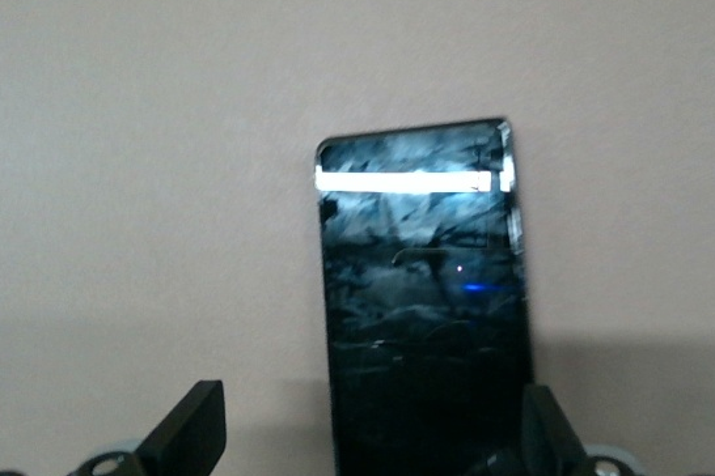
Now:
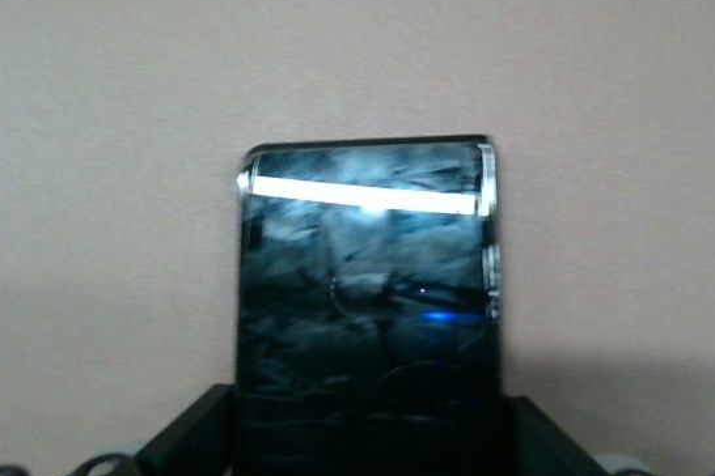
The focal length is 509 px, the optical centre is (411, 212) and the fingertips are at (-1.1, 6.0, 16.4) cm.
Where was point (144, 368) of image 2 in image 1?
[253, 316]
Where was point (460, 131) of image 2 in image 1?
[482, 115]
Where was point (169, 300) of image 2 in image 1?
[268, 262]
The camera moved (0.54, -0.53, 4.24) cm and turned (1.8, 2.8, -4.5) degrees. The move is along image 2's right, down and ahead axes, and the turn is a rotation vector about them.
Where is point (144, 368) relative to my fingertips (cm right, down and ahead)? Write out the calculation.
In image 1: (253, 316)
Lens distortion: small
With the camera's turn undone = (253, 316) rotated by (-1.8, -2.8, 4.5) degrees = (216, 321)
Disparity in x = 216 - 144 = 72 px
Pixels from centre = 216 - 411 = -195 px
Depth = (focal length × move right - pixels from centre × move ahead) / disparity = (509 × 0.54 - (-195) × 4.24) / 72 = (274.86 - (-826.8)) / 72 = 1101.66 / 72 = 15.3 cm
Right of the camera = (x - centre x) × depth / focal length = (144 - 411) × 15.3 / 509 = -8.0 cm
Down from the camera = (y - centre y) × depth / focal length = (368 - 212) × 15.3 / 509 = 4.7 cm
Offset = (right, down, depth) - fingertips = (-8.0, 4.7, 15.3) - (-1.1, 6.0, 16.4) = (-6.9, -1.3, -1.1) cm
Between the fingers? no
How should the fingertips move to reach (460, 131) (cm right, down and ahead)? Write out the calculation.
In image 1: (482, 115)
Lens distortion: small
With the camera's turn undone = (482, 115) rotated by (-1.8, -2.8, 4.5) degrees = (463, 137)
Disparity in y = 137 - 131 = 6 px, too small to triangulate
Depth by eye ≈ 15.0 cm
Right of the camera = (x - centre x) × depth / focal length = (460 - 411) × 15.0 / 509 = 1.4 cm
Down from the camera = (y - centre y) × depth / focal length = (131 - 212) × 15.0 / 509 = -2.4 cm
Offset = (right, down, depth) - fingertips = (1.4, -2.4, 15.0) - (-1.1, 6.0, 16.4) = (2.5, -8.4, -1.4) cm
Between the fingers? no
